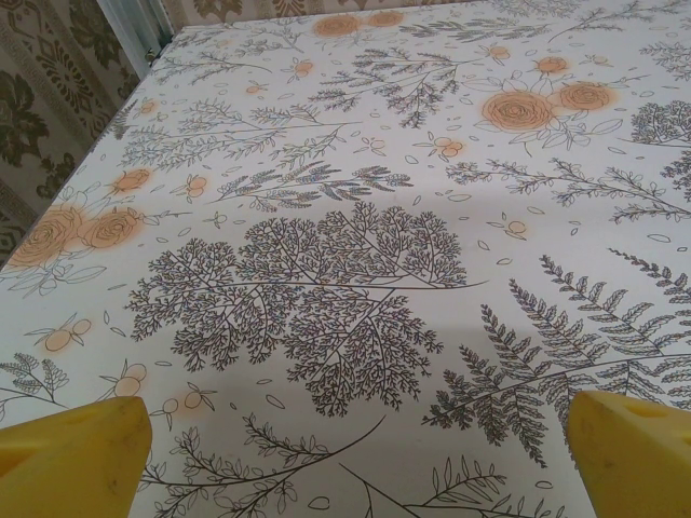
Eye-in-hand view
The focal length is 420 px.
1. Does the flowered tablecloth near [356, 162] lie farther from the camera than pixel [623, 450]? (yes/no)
yes
